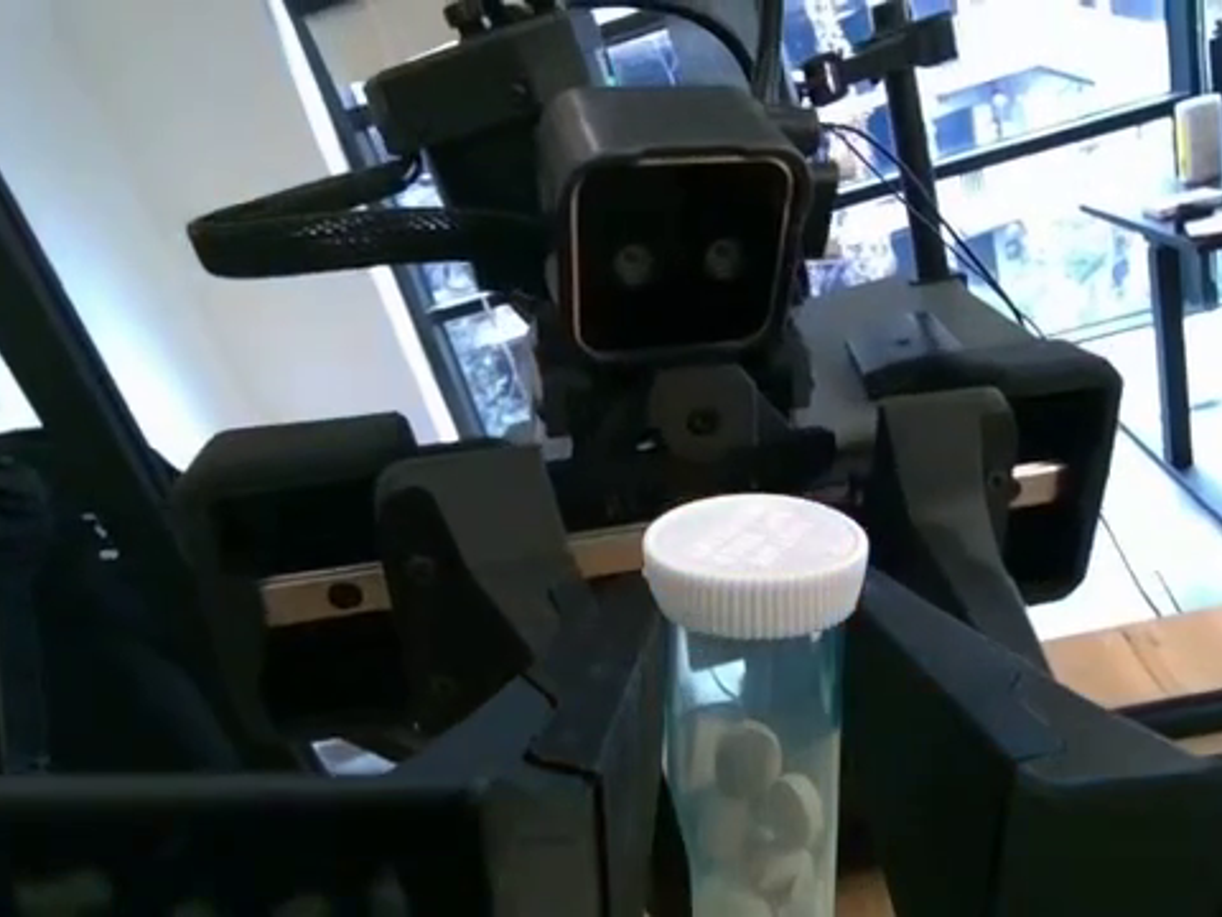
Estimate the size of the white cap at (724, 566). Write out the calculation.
True span ≈ 2.6 cm
Edge pixels: (645, 566), (866, 566)
Span in pixels = 866 - 645 = 221 px
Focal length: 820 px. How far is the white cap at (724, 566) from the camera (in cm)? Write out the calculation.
Distance = focal length * true span / span in pixels = 820 * 2.6 / 221 = 9.6 cm
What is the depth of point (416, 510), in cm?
13.3
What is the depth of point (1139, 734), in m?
0.06
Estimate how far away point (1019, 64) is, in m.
3.05
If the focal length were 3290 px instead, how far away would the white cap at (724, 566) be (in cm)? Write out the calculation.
Distance = focal length * true span / span in pixels = 3290 * 2.6 / 221 = 38.7 cm
